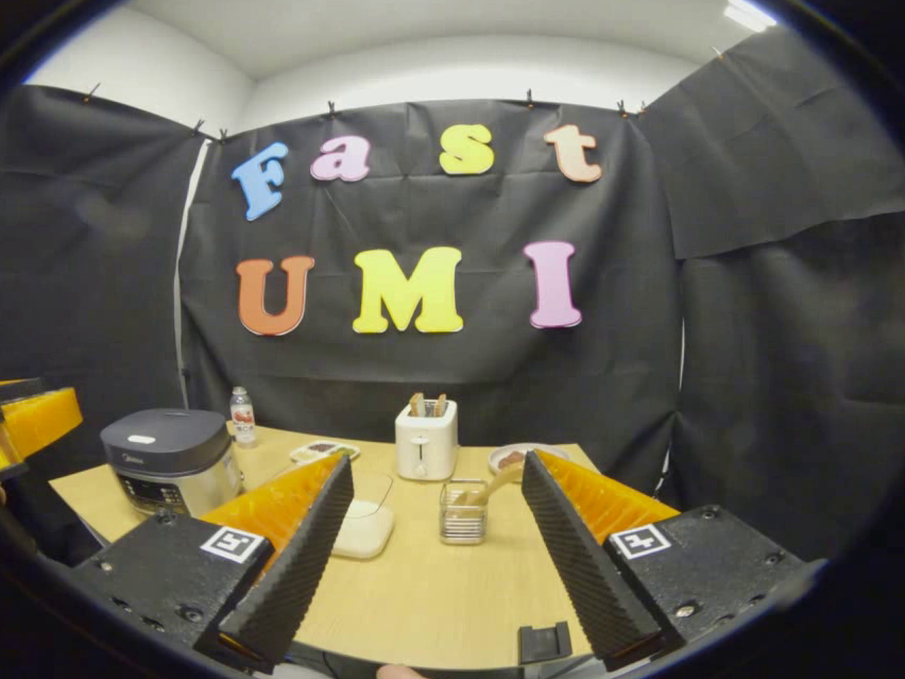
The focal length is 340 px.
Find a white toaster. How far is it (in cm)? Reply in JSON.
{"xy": [425, 433], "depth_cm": 69.2}
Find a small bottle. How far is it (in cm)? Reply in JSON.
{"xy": [241, 406], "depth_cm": 81.8}
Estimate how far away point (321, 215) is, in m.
1.123
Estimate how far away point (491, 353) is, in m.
1.013
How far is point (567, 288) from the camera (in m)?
0.987
